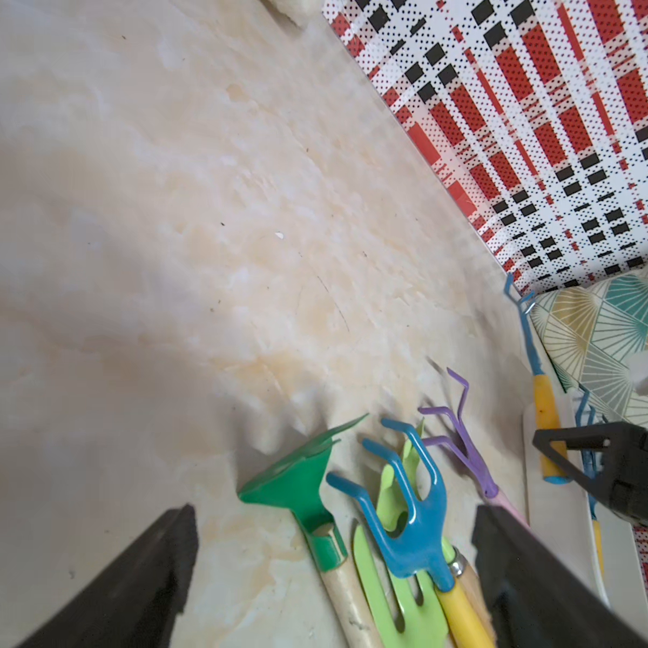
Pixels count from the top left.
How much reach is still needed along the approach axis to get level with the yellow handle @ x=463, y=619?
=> 74 mm
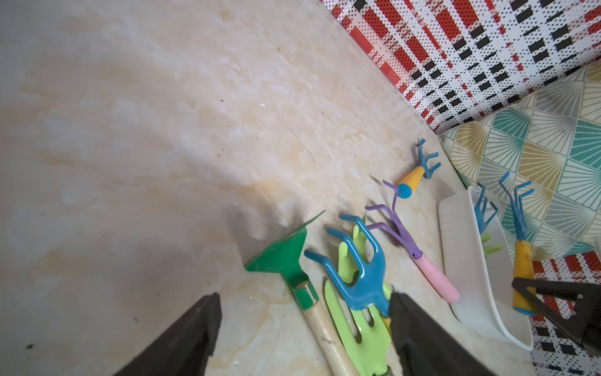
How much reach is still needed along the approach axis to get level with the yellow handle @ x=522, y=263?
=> 178 mm
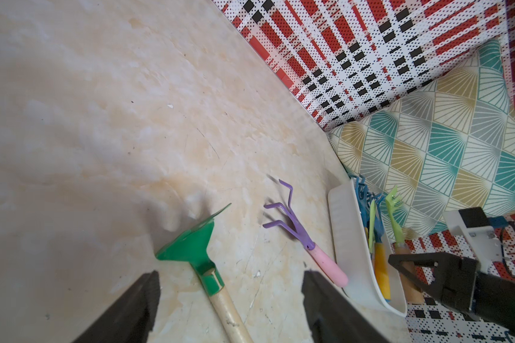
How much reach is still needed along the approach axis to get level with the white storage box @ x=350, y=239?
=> 226 mm
